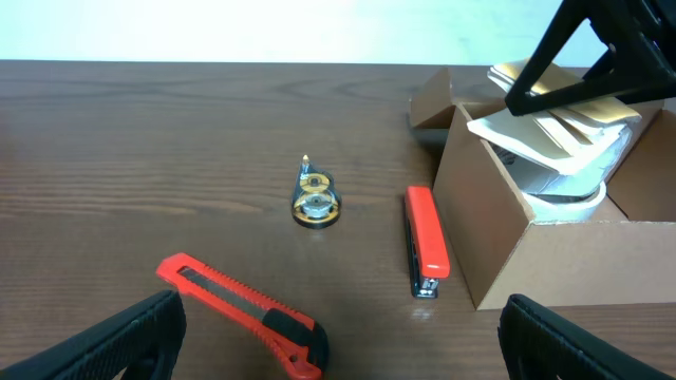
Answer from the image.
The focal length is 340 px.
To approach the stapler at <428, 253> from its side facing toward the gripper, should you come in from the right or left, in the camera's view? left
For someone looking through this camera's viewfinder, is the box at <599, 262> on their left or right? right
After the wrist spins the camera 360 degrees about its viewing axis, where does the box at <599, 262> appear, right or left? right
If the stapler is going to bump into the red cutter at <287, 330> by moving sideways, it has to move which way in the picture, right or left? left
Turn the image upside down: which of the red cutter or the stapler would now appear lower? the stapler
If your eyes travel down the frame, which of the stapler or the red cutter is the final one they meet? the red cutter
